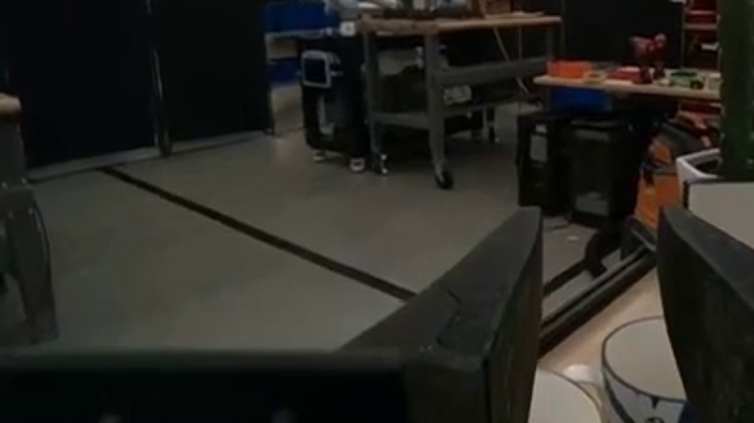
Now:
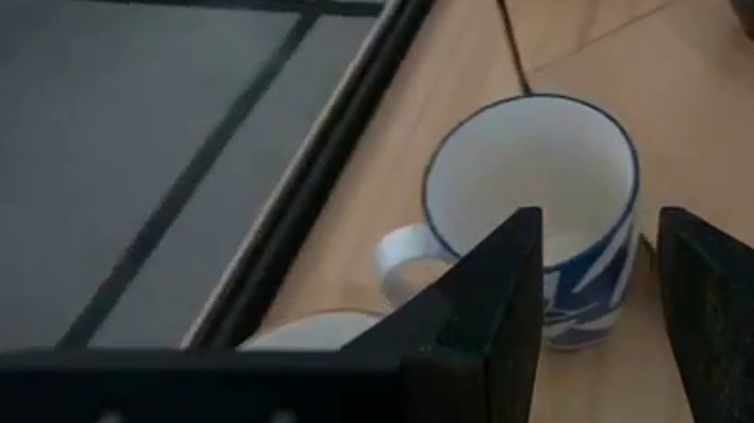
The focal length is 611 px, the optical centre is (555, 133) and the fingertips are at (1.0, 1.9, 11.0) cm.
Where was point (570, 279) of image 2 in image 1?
[686, 422]
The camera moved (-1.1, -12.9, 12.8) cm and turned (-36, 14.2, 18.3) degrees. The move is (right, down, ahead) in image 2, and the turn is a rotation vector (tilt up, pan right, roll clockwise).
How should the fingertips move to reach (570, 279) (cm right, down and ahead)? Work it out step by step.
Match in image 1: (686, 422)
Lens distortion: small
Corrected for the turn = (686, 422) rotated by (36, -14.2, -18.3) degrees = (543, -7)
Disparity in y = -7 − 279 = -286 px
Pixels from centre = -7 − 133 = -140 px
Depth = (focal length × move down − pixels from centre × move ahead) ÷ disparity = (611 × (-12.9) − (-140) × 12.8) ÷ (-286) = (-7881.9 − (-1792)) ÷ (-286) = -6089.9 ÷ (-286) = 21.3 cm
Right of the camera = (x − centre x) × depth ÷ focal length = (570 − 555) × 21.3 ÷ 611 = 0.5 cm
Down from the camera = (y − centre y) × depth ÷ focal length = (279 − 133) × 21.3 ÷ 611 = 5.1 cm
From the fingertips = (right, down, depth) − fingertips = (0.5, 5.1, 21.3) − (1.0, 1.9, 11.0) = (-0.5, 3.2, 10.3) cm
If I closed now, would that point be between the fingertips? no
